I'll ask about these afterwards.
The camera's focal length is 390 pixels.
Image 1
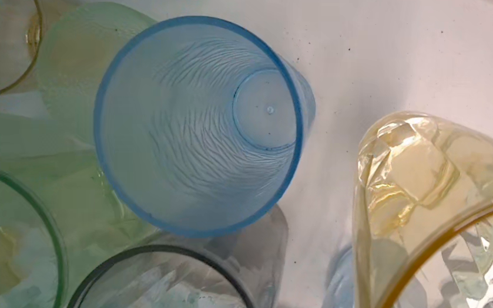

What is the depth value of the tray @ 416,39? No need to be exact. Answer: 26cm
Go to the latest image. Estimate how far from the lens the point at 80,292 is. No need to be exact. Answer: 19cm
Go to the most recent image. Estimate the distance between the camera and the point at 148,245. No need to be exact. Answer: 18cm
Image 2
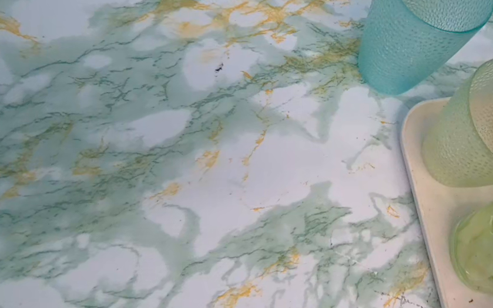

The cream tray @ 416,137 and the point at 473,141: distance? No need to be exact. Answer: 10cm
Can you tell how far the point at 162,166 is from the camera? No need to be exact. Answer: 32cm
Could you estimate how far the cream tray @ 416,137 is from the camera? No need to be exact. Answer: 32cm
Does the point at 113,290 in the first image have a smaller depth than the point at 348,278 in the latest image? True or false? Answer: true
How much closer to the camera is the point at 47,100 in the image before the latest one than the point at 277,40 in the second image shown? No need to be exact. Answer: 9cm
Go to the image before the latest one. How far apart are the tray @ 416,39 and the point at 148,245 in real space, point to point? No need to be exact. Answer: 21cm
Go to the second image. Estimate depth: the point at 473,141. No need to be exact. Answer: 22cm
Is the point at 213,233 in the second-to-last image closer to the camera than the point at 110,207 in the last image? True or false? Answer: true
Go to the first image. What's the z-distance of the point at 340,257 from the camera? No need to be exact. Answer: 30cm
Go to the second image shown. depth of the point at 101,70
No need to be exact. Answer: 34cm
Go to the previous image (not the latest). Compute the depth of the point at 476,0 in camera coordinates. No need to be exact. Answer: 25cm
